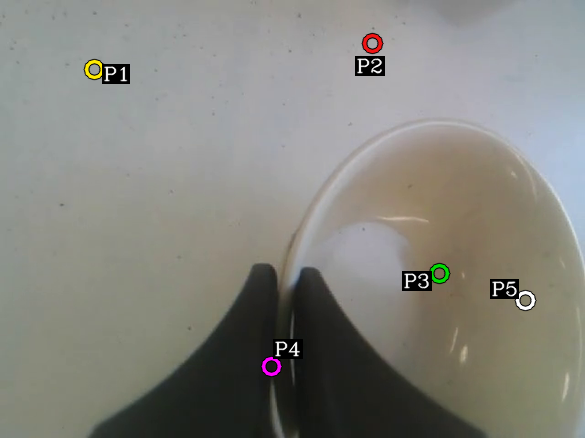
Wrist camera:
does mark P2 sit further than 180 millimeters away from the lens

yes

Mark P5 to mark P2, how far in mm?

approximately 135 millimeters

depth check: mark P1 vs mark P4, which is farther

mark P1

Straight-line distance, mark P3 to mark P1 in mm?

approximately 166 millimeters

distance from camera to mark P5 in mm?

approximately 184 millimeters

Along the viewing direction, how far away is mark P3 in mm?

approximately 201 millimeters

